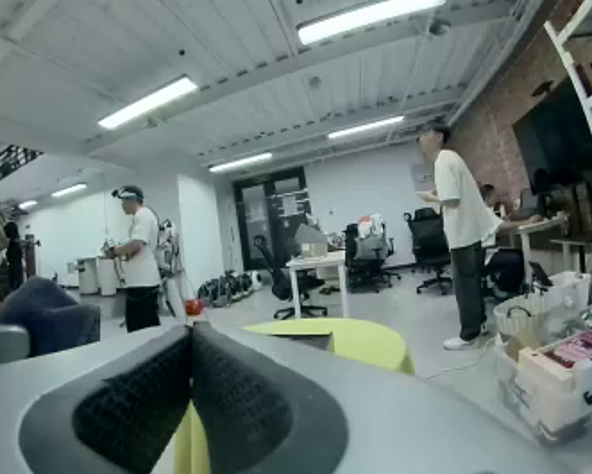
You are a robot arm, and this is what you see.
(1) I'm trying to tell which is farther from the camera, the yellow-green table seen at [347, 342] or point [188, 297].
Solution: point [188, 297]
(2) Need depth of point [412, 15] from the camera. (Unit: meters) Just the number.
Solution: 2.45
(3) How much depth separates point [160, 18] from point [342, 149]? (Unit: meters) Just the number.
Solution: 4.48
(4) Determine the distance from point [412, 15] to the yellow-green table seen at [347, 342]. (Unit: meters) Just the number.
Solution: 3.26
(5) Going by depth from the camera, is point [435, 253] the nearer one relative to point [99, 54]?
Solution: No.
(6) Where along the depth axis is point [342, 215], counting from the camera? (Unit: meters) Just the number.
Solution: 6.29
